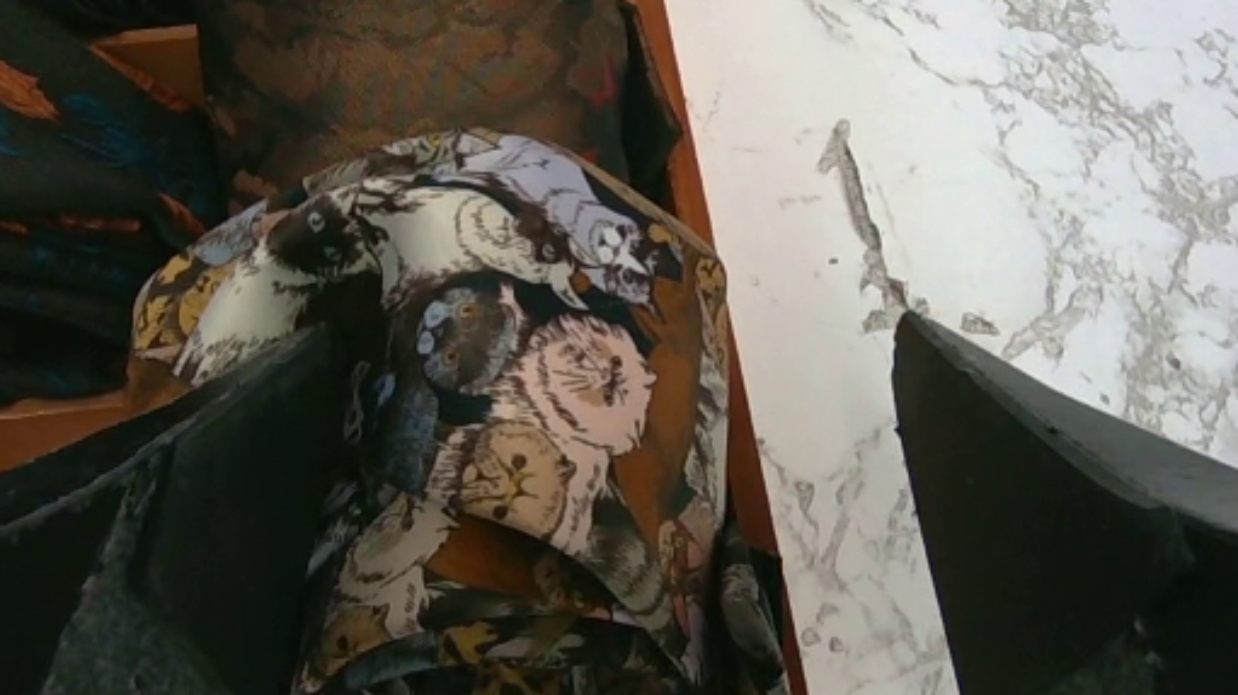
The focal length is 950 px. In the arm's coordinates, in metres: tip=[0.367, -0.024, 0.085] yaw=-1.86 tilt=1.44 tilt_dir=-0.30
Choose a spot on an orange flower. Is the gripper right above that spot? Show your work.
Orange flower: pixel (15, 90)
Going straight down, the gripper lands at: (618, 347)
Error right in the picture ≈ -0.106 m
Error up in the picture ≈ 0.046 m
Picture right, in the arm's axes = (cos(yaw), sin(yaw)) = (cos(-1.86), sin(-1.86)) = (-0.285, -0.958)
Picture up, in the arm's axes = (-sin(yaw), cos(yaw)) = (0.958, -0.285)
Move = error right × picture right + error up × picture up = -0.106 × (-0.285, -0.958) + 0.046 × (0.958, -0.285) = (0.074, 0.088) m
Goal = tip + move = (0.367, -0.024) + (0.074, 0.088) = (0.441, 0.064) m
Length of the move = √(0.074² + 0.088²) = 0.115 m
Lined up (within 0.02 m)? 0.115 ≥ 0.02, so no
